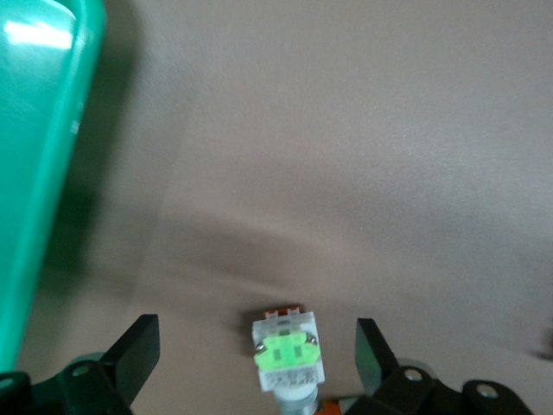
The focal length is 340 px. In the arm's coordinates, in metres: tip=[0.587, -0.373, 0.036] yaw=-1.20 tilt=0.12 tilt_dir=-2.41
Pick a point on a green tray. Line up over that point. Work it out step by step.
Green tray: pixel (50, 39)
Where the gripper would land: (259, 297)
Gap right in the image ≈ -0.100 m
Gap up in the image ≈ 0.147 m
Image right, in the arm's axes = (cos(yaw), sin(yaw)) = (cos(-1.20), sin(-1.20)) = (0.362, -0.932)
Image up, in the arm's axes = (-sin(yaw), cos(yaw)) = (0.932, 0.362)
Move = gap right × image right + gap up × image up = -0.100 × (0.362, -0.932) + 0.147 × (0.932, 0.362) = (0.101, 0.146) m
Target = tip + move = (0.587, -0.373) + (0.101, 0.146) = (0.688, -0.227) m
Distance to move = √(0.101² + 0.146²) = 0.178 m
Lined up to begin with (within 0.02 m)? 0.178 ≥ 0.02, so no
